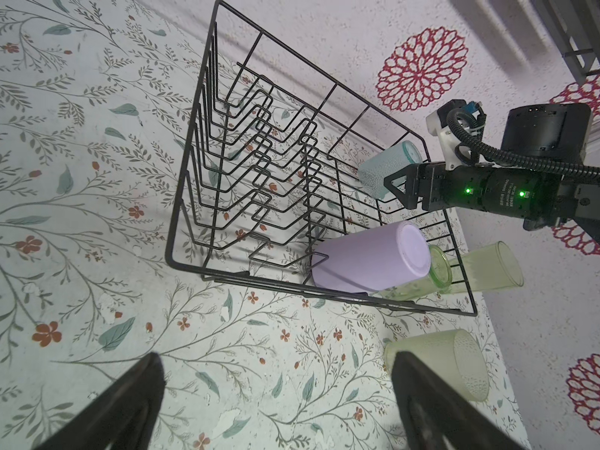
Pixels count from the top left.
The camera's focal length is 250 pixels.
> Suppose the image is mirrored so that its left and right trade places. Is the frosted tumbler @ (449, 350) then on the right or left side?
Left
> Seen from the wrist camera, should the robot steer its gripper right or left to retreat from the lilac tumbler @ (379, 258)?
Left
